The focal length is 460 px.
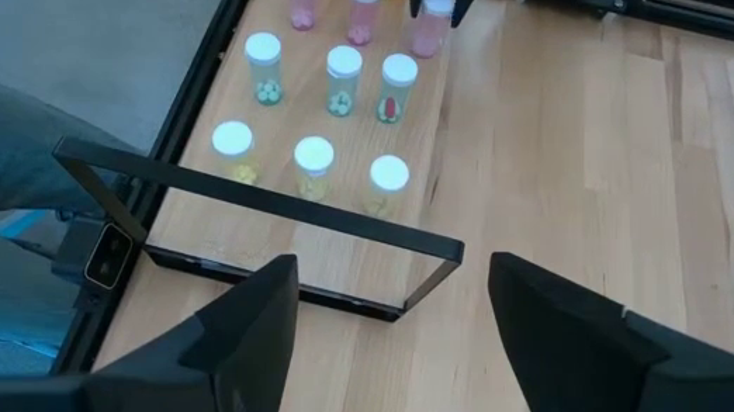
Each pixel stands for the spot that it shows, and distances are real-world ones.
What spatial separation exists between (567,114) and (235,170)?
0.347m

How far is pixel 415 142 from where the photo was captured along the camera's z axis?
0.396 meters

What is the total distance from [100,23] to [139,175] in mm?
1584

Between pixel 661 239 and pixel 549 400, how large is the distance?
0.429 metres

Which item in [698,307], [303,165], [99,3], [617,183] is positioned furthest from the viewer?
[99,3]

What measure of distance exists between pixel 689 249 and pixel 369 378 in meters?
0.329

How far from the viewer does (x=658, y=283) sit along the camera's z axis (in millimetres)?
420

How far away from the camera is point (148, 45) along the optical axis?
1451 mm

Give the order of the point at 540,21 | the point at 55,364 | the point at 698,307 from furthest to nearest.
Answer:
1. the point at 540,21
2. the point at 698,307
3. the point at 55,364

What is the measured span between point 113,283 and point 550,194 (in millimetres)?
393

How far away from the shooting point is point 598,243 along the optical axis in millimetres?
429

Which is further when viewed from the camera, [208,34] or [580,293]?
[208,34]

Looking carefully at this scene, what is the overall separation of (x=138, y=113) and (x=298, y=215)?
134.5cm

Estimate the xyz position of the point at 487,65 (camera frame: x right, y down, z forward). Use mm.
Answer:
(131, -154, 498)

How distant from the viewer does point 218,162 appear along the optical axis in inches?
14.49

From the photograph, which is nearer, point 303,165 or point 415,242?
point 415,242

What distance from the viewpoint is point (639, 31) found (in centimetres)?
54.3

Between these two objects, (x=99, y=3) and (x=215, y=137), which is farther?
(x=99, y=3)

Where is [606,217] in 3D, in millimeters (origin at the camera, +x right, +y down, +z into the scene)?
(230, 11, 440)

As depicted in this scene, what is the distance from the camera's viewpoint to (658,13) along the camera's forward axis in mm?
542

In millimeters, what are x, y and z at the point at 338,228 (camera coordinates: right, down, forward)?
(-14, 10, 216)

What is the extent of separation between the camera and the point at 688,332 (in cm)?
40.4

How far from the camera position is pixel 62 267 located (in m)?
0.314
